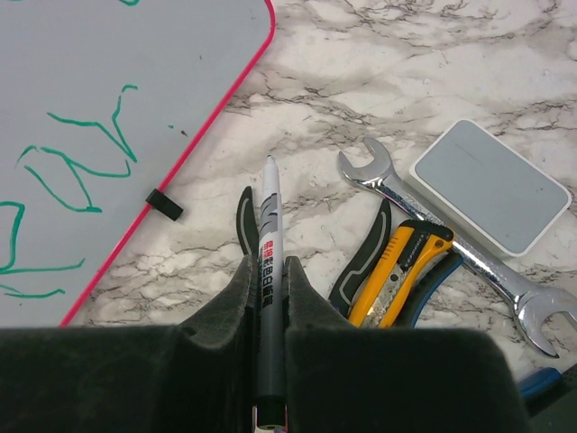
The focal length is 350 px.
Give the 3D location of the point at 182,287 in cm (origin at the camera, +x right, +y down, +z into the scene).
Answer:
(-9.0, 5.7, 29.3)

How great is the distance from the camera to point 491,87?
31.1 centimetres

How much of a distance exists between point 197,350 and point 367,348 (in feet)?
0.07

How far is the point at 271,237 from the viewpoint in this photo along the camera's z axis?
0.15 meters

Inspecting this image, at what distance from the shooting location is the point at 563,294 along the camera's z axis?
25.4 cm

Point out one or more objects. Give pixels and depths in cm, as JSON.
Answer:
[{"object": "yellow utility knife", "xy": [406, 271], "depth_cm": 25.9}, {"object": "grey marker", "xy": [268, 252], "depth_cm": 14.0}, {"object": "grey box", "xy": [491, 185], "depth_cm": 26.6}, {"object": "wrench", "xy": [434, 211], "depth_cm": 27.9}]

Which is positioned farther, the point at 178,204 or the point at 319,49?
the point at 319,49

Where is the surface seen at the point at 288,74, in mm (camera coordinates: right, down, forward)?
(-2, -138, 337)

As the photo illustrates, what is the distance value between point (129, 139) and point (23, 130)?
0.07 metres

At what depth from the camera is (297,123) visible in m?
0.32

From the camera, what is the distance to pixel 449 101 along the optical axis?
1.023 ft

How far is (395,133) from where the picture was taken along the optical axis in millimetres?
309

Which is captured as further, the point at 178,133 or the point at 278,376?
the point at 178,133

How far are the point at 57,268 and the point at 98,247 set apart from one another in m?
0.03

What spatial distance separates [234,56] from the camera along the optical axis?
1.001 ft

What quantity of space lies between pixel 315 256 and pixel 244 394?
20.7 centimetres

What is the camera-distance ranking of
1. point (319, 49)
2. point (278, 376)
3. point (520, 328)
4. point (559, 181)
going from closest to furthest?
point (278, 376)
point (520, 328)
point (559, 181)
point (319, 49)

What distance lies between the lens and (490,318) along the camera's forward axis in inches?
10.30
